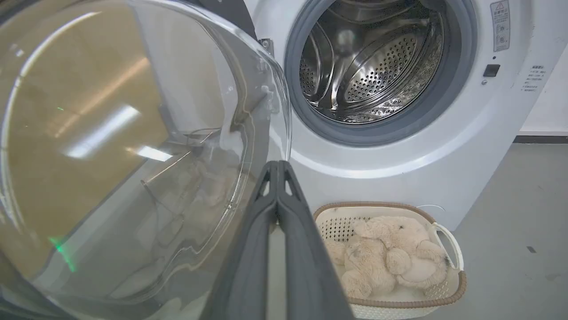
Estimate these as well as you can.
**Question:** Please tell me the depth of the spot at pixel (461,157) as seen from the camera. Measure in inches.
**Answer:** Its depth is about 18.4in.

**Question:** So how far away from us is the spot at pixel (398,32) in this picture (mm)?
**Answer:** It's about 666mm away.

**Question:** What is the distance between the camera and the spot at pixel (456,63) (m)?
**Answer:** Close to 0.381m.

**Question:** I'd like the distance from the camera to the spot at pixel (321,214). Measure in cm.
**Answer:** The depth is 56.6cm.

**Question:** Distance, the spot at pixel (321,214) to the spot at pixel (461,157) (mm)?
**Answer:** It comes to 345mm.

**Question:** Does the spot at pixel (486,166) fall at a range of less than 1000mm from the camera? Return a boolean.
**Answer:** True

